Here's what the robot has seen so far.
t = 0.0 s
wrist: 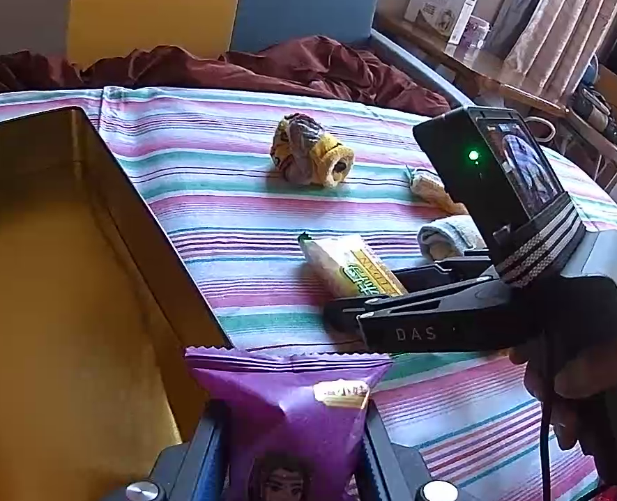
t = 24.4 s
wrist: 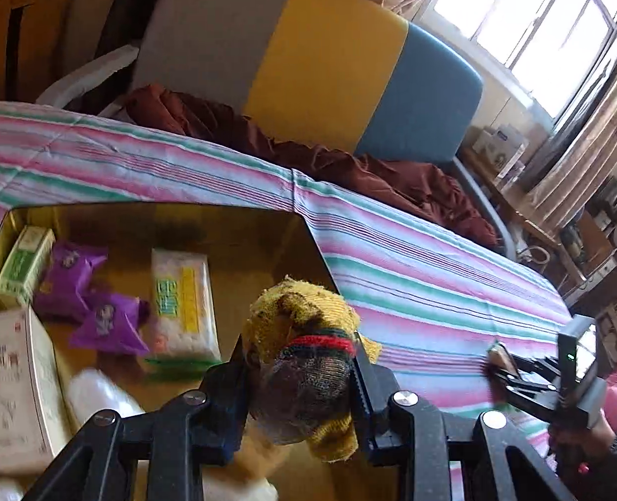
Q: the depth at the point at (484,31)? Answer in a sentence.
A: The range from the camera to the point at (484,31) is 955 millimeters.
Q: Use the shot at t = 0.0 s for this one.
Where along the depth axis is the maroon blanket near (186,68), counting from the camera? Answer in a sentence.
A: The maroon blanket near (186,68) sits 467 millimeters from the camera.
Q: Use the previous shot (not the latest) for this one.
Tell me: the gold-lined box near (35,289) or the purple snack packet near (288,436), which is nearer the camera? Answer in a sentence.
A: Of the gold-lined box near (35,289) and the purple snack packet near (288,436), the shallower in depth is the purple snack packet.
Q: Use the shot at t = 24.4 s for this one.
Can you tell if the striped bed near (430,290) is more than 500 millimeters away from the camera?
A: no
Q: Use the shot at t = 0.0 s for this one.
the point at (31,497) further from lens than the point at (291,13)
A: no
